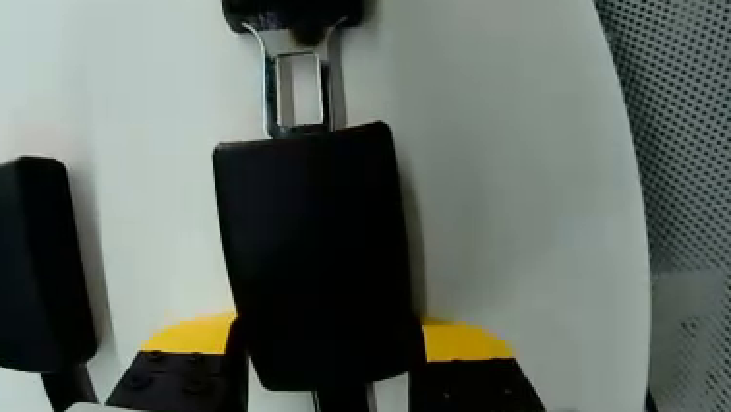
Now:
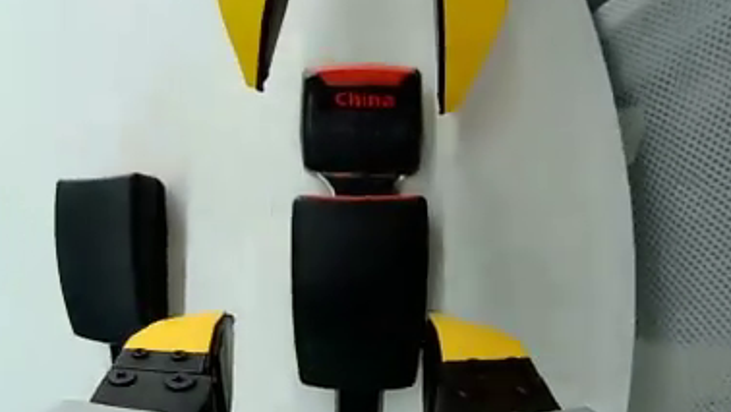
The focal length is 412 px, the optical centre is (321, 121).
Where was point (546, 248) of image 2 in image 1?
[543, 184]
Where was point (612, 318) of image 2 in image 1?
[625, 258]
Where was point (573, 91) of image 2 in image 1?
out of view
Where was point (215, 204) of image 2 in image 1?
[127, 179]
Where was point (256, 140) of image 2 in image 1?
[166, 92]
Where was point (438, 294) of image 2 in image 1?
[418, 267]
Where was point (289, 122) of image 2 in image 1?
[204, 64]
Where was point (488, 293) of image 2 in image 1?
[481, 247]
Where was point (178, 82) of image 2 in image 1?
[73, 37]
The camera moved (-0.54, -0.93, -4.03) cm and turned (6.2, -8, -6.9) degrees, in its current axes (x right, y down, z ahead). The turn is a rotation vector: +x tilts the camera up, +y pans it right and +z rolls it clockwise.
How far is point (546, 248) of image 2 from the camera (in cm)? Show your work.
Match in image 1: (543, 184)
Lens distortion: too large to triangulate
Depth ≈ 16.1 cm
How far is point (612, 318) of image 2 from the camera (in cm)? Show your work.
Match in image 1: (625, 258)
Lens distortion: too large to triangulate
Depth ≈ 14.3 cm
